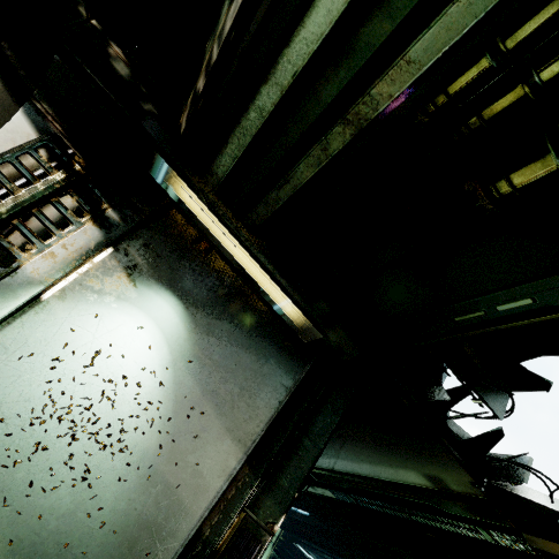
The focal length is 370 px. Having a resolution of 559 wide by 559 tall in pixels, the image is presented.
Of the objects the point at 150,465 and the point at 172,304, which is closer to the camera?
the point at 150,465

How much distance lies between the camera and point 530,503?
11.6ft

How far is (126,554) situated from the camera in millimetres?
1868

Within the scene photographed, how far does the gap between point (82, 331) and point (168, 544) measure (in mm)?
1328

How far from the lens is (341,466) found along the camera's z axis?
556 cm

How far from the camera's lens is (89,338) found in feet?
7.01

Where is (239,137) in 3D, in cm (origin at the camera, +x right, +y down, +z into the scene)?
(-22, -74, 204)

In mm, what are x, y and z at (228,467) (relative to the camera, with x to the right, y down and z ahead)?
(-333, 1228, 2291)

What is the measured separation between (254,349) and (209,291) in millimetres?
534

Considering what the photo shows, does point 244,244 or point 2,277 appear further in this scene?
point 244,244

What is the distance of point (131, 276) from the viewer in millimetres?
2385

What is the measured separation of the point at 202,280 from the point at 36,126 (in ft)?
4.47

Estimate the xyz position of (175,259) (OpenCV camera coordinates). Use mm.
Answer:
(-722, -122, 2577)

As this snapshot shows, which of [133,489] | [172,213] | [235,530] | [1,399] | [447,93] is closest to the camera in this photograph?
[447,93]

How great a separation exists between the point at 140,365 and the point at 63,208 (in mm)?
1075

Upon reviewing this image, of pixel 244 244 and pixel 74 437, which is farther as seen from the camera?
pixel 244 244

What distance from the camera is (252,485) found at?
2329 millimetres

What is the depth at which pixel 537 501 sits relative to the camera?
3479mm

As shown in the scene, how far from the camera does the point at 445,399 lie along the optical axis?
128 inches

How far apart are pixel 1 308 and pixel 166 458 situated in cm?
123

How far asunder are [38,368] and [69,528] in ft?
2.79

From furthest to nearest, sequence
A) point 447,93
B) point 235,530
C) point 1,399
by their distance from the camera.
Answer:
point 235,530
point 1,399
point 447,93

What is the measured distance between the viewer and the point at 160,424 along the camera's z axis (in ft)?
7.13
